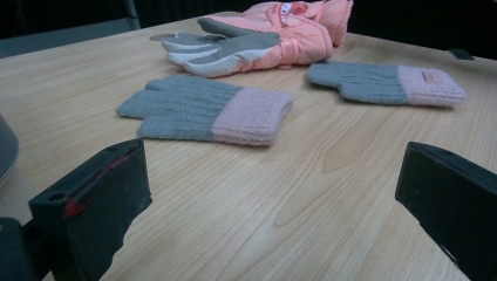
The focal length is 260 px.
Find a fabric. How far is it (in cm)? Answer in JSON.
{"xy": [193, 108], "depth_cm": 23.6}
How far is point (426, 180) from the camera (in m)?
0.08
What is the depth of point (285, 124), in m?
0.23
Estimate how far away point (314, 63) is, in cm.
33.7
